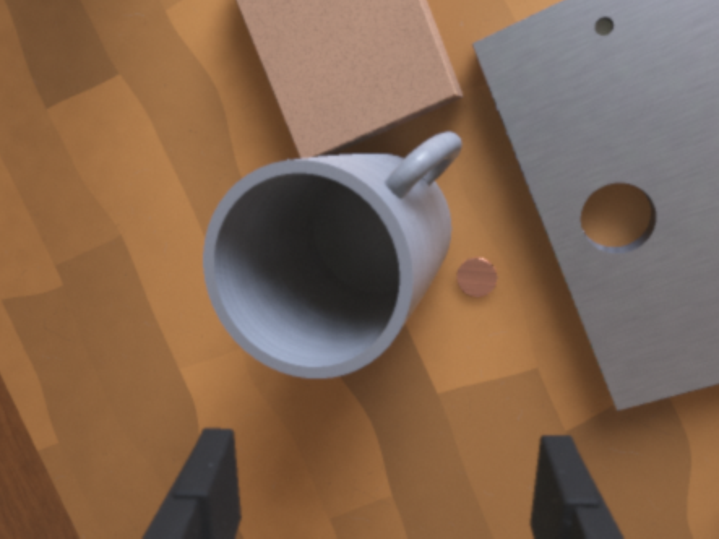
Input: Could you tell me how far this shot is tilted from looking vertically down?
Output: 21 deg
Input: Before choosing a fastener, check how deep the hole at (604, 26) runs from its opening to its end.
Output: 8 mm
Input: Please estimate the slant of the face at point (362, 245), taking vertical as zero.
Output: 90 deg
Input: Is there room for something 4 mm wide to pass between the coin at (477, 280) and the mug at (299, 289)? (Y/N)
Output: Y
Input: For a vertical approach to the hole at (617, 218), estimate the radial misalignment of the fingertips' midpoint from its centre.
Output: 74 mm
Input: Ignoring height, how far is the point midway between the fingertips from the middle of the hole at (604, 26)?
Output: 133 mm
